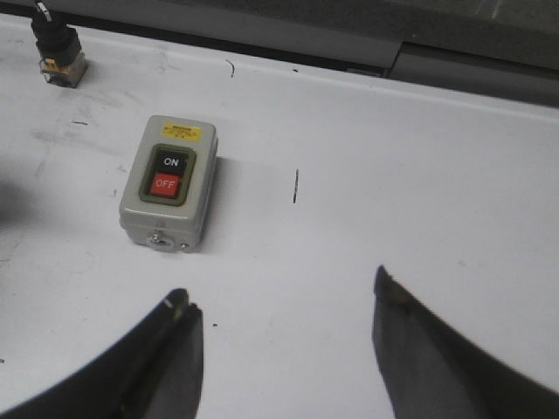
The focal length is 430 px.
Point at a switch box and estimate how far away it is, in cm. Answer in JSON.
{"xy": [163, 204], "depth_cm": 30.7}
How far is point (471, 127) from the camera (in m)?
0.463
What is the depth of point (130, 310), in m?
0.315
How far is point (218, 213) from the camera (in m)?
0.367
